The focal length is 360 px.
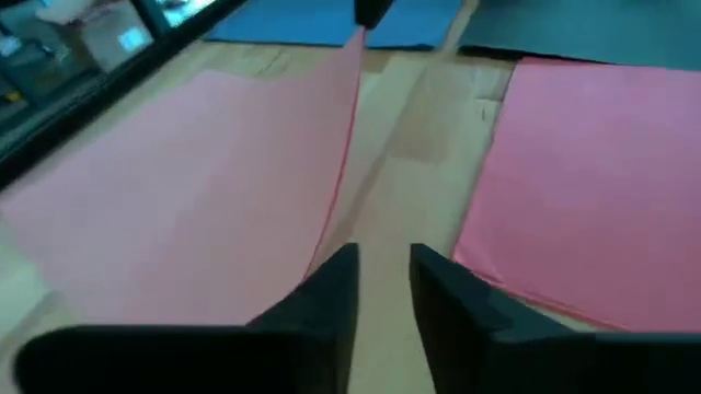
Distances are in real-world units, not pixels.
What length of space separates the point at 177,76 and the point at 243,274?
0.297 metres

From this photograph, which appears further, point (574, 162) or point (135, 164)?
point (135, 164)

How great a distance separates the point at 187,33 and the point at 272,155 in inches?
11.82

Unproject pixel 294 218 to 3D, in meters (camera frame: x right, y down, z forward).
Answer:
(-0.041, 0.012, 0.244)

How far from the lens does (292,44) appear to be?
41.8 cm

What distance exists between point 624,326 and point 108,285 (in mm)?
298

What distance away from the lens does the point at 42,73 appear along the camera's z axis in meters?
2.323

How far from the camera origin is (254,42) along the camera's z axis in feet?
1.434

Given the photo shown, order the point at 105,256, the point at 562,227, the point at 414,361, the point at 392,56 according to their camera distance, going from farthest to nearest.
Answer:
the point at 392,56 → the point at 105,256 → the point at 562,227 → the point at 414,361

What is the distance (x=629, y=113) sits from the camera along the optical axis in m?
0.254

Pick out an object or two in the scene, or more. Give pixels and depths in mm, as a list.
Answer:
- raised pink sheet (208, 187): 278 mm

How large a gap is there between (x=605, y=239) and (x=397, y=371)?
0.137 metres

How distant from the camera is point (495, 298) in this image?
70 mm

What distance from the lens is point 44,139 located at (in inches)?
13.39

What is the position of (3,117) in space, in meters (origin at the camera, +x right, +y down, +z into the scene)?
(-2.107, -0.501, 2.118)

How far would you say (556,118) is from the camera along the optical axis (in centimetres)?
26.4

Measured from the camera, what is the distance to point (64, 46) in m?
2.422

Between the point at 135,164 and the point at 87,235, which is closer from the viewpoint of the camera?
the point at 87,235
